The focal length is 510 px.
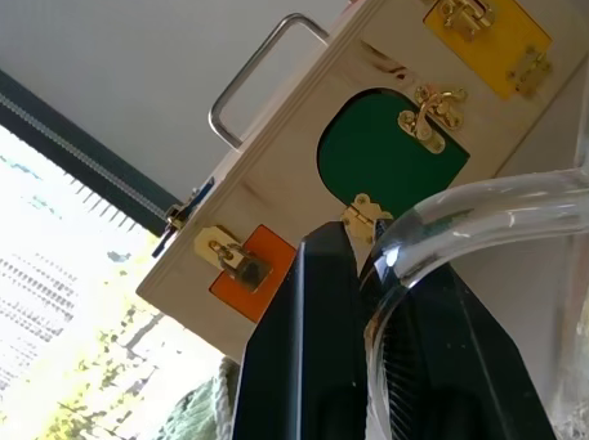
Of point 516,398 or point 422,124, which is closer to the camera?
point 516,398

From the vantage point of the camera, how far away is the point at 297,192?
0.873 feet

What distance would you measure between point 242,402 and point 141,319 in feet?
3.57

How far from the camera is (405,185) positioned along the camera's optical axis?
273 mm

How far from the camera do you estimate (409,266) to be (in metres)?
0.07

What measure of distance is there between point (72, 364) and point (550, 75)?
103.3cm

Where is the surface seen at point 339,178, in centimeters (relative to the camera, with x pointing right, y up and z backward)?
(2.4, 2.2, -26.8)

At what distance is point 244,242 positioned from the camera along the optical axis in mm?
266

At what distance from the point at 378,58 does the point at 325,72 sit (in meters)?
0.03

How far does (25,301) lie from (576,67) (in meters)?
1.05

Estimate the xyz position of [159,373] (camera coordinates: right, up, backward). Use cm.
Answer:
(-28.2, -32.3, -108.4)

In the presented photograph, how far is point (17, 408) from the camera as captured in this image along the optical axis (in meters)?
1.01

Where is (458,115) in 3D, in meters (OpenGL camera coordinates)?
(0.090, 0.058, -0.275)

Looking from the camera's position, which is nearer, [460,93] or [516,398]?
[516,398]

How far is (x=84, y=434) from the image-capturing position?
1.04 meters

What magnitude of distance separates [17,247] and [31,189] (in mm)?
119

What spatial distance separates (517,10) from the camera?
0.28 metres

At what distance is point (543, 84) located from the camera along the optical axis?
28.3 centimetres

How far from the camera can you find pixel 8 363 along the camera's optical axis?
3.337 ft

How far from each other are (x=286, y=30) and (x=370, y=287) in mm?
273
